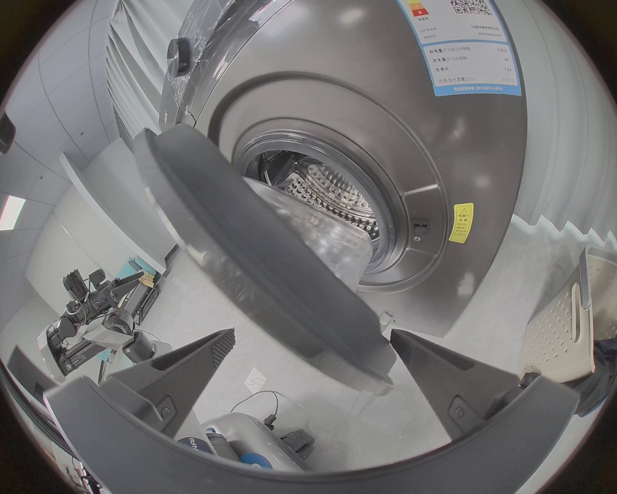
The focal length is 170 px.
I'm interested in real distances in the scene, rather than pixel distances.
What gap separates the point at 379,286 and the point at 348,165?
26.5 centimetres

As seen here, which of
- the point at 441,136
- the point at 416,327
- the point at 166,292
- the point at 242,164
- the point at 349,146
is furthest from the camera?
the point at 166,292

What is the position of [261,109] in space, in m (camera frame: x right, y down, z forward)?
(-0.055, -0.160, 0.157)

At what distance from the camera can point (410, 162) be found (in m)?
0.127

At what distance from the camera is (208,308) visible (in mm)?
1092

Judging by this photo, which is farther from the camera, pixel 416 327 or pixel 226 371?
pixel 226 371

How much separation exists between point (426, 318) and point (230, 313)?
1.018 m

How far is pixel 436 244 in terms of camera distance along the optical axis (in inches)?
6.91

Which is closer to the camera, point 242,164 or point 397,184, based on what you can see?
point 397,184

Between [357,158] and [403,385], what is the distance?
1.954 feet

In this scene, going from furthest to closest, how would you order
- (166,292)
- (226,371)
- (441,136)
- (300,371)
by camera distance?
(166,292), (226,371), (300,371), (441,136)

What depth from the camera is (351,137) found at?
14.1 centimetres

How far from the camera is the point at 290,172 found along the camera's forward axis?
1.943 feet

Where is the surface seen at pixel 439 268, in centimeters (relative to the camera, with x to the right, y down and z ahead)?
(18.6, 3.1, 19.9)

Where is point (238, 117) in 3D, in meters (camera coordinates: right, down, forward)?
(-0.094, -0.173, 0.180)

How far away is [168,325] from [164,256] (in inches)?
62.76

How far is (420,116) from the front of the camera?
90 millimetres

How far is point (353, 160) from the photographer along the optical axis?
0.162 m

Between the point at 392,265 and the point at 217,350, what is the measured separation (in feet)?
0.877

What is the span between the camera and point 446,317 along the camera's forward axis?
286 millimetres

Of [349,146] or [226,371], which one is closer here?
[349,146]

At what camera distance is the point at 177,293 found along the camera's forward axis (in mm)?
1553

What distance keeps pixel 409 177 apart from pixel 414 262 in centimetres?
13.9
